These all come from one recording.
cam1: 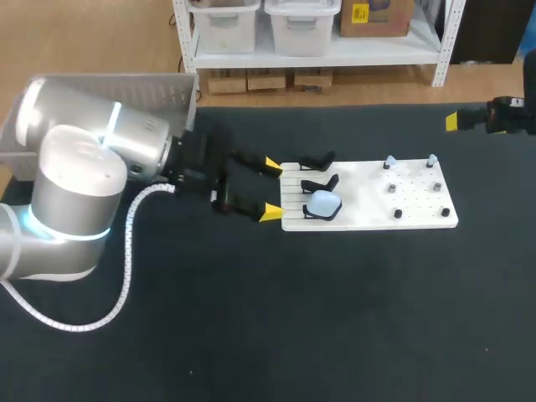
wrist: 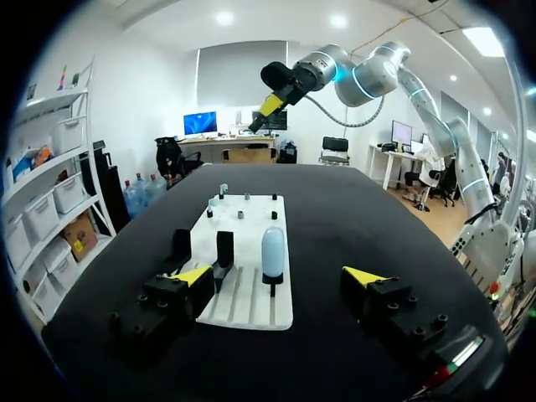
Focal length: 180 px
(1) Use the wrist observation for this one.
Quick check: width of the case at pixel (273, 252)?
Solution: 2.2 centimetres
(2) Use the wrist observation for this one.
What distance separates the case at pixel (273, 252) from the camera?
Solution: 16.5 centimetres
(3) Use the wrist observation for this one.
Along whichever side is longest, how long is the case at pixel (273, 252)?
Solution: 5.9 centimetres
